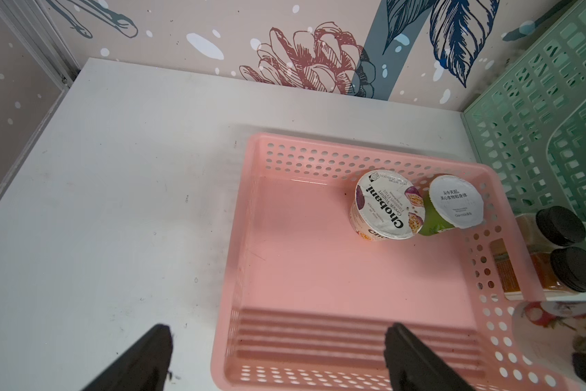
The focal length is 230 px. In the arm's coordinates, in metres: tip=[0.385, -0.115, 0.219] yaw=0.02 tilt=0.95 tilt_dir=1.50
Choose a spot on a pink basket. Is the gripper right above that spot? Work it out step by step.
Pink basket: pixel (309, 374)
Spot straight below the gripper: (258, 330)
Offset right in the picture ≈ 0.052 m
Offset up in the picture ≈ -0.036 m
Picture right, in the arm's axes = (cos(yaw), sin(yaw)) = (cos(0.02), sin(0.02)) = (1.000, 0.020)
Picture up, in the arm's axes = (-sin(yaw), cos(yaw)) = (-0.020, 1.000)
Move = offset right × picture right + offset up × picture up = 0.052 × (1.000, 0.020) + (-0.036) × (-0.020, 1.000) = (0.053, -0.035) m
New position = tip + move = (0.385, -0.115) + (0.053, -0.035) = (0.438, -0.150) m
Length of the move = √(0.053² + (-0.035)²) = 0.064 m
Lined up (within 0.02 m)? 0.064 ≥ 0.02, so no
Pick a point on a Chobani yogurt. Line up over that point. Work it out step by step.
Chobani yogurt: pixel (387, 208)
Spot straight below the gripper: (258, 330)
Offset right in the picture ≈ 0.160 m
Offset up in the picture ≈ 0.132 m
Picture right, in the arm's axes = (cos(yaw), sin(yaw)) = (cos(0.02), sin(0.02)) = (1.000, 0.020)
Picture up, in the arm's axes = (-sin(yaw), cos(yaw)) = (-0.020, 1.000)
Move = offset right × picture right + offset up × picture up = 0.160 × (1.000, 0.020) + 0.132 × (-0.020, 1.000) = (0.157, 0.135) m
New position = tip + move = (0.385, -0.115) + (0.157, 0.135) = (0.542, 0.020) m
Length of the move = √(0.157² + 0.135²) = 0.207 m
Lined up before moving (within 0.02 m)? 0.207 ≥ 0.02, so no
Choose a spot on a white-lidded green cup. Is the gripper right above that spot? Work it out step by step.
White-lidded green cup: pixel (454, 202)
Spot straight below the gripper: (258, 330)
Offset right in the picture ≈ 0.246 m
Offset up in the picture ≈ 0.137 m
Picture right, in the arm's axes = (cos(yaw), sin(yaw)) = (cos(0.02), sin(0.02)) = (1.000, 0.020)
Picture up, in the arm's axes = (-sin(yaw), cos(yaw)) = (-0.020, 1.000)
Move = offset right × picture right + offset up × picture up = 0.246 × (1.000, 0.020) + 0.137 × (-0.020, 1.000) = (0.243, 0.142) m
New position = tip + move = (0.385, -0.115) + (0.243, 0.142) = (0.628, 0.027) m
Length of the move = √(0.243² + 0.142²) = 0.281 m
Lined up (within 0.02 m)? 0.281 ≥ 0.02, so no
